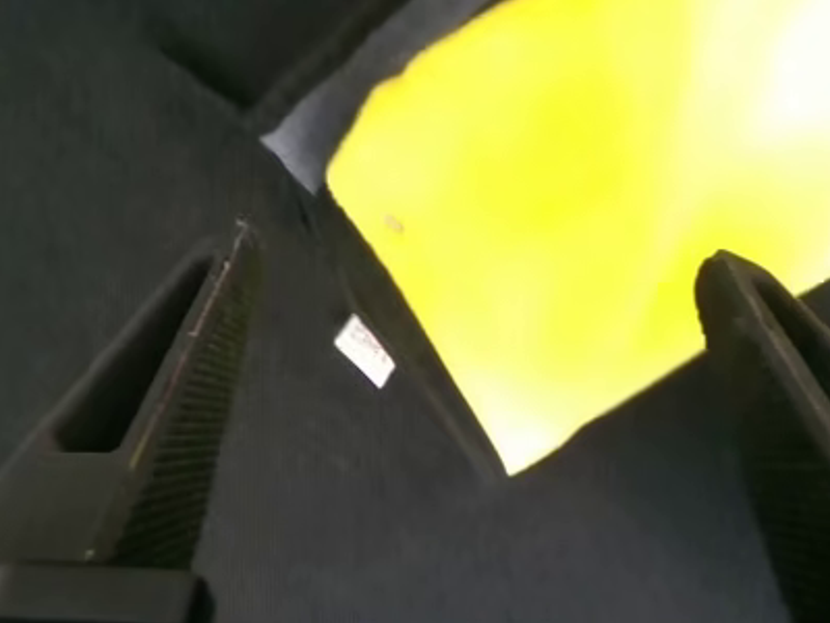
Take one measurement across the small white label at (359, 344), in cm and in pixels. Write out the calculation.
Real size ≈ 2.4 cm
Endpoints: (343, 328), (390, 375)
Apparent size = √((390 − 343)² + (375 − 328)²) = 66 px
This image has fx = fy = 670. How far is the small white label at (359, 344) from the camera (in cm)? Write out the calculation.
Depth = focal length × real size ÷ apparent size = 670 × 2.4 ÷ 66 = 24.4 cm
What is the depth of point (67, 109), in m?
0.214
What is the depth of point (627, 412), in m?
0.245
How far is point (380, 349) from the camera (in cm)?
23.7
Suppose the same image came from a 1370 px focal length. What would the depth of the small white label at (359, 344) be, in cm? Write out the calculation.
Depth = focal length × real size ÷ apparent size = 1370 × 2.4 ÷ 66 = 49.8 cm
